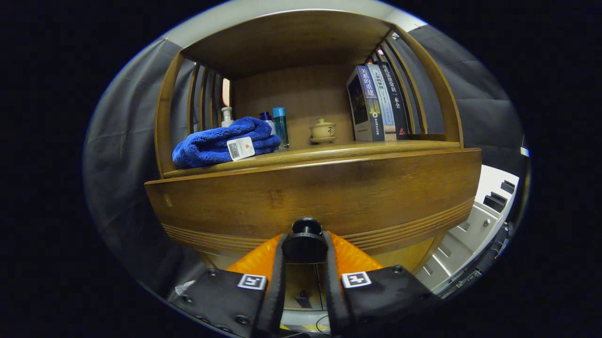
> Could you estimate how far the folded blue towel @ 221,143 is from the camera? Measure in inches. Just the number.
8.0
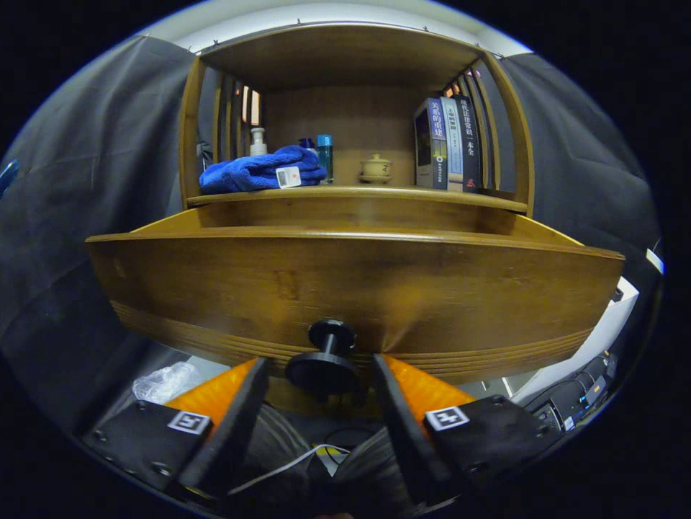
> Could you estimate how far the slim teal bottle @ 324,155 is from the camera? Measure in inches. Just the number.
21.9
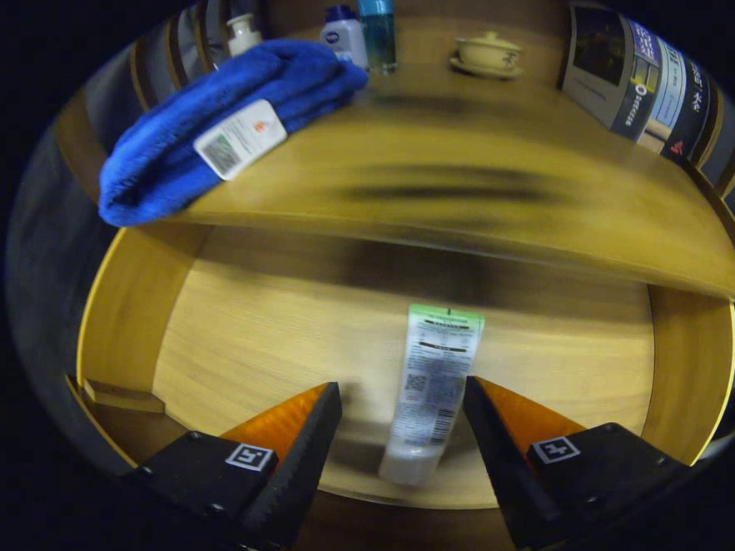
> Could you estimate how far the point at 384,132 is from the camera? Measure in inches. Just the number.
5.8
